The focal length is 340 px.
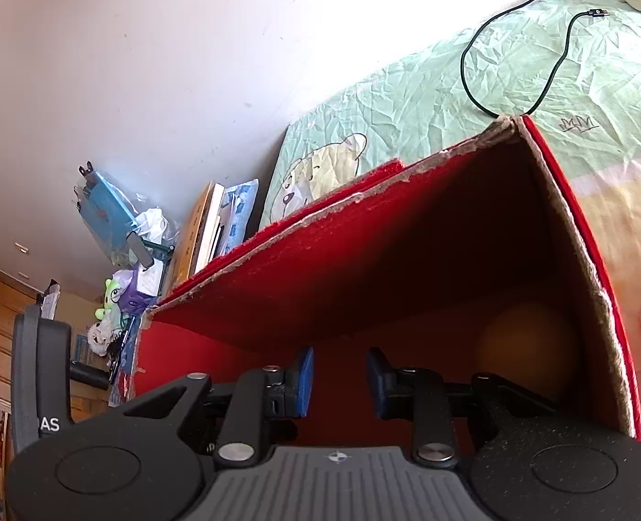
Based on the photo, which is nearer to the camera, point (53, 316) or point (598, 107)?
point (598, 107)

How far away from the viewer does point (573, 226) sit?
0.063 meters

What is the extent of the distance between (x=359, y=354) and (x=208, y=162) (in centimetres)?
49.6

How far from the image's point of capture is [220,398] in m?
0.081

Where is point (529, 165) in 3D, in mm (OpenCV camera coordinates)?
(70, -33, 96)

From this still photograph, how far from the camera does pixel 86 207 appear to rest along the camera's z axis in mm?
693

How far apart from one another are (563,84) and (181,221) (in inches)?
28.59

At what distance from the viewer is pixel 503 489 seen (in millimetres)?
41

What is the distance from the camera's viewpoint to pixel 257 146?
1.812ft

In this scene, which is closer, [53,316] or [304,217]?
[304,217]

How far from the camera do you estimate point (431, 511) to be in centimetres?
3.9

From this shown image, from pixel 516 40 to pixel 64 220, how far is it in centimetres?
113.4

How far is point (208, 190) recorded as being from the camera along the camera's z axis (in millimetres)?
510

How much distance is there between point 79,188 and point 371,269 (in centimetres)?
81.2

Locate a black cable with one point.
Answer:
[463, 63]

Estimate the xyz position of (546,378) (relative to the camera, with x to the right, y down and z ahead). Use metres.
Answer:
(0.092, 0.048, 0.110)

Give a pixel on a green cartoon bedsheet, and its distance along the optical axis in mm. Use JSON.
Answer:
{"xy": [542, 65], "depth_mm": 222}

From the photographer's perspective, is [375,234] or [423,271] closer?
[375,234]

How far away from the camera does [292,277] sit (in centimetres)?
17.7
